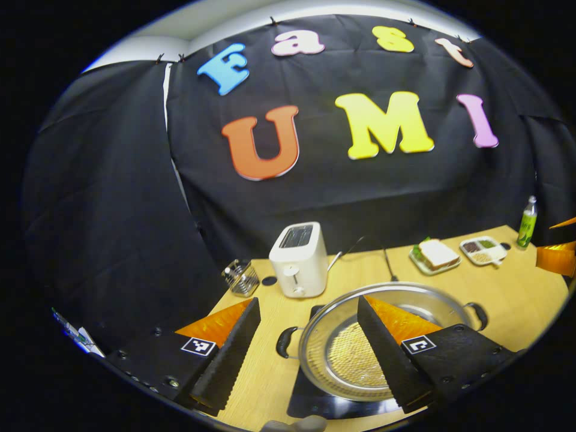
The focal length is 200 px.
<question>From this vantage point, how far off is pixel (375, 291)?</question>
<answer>Around 30.4 centimeters.</answer>
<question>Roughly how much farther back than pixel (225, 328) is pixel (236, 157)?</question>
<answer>Around 57.9 centimeters.</answer>
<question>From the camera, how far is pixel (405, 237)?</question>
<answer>Around 64.1 centimeters.</answer>
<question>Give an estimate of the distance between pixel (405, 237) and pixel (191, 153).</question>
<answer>Around 95.1 centimeters.</answer>
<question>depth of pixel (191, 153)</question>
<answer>Around 69.0 centimeters.</answer>
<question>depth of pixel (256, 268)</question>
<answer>Around 66.3 centimeters.</answer>
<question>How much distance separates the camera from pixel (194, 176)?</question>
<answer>Around 71.2 centimeters.</answer>
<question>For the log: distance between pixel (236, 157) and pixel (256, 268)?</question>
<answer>Around 46.7 centimeters.</answer>
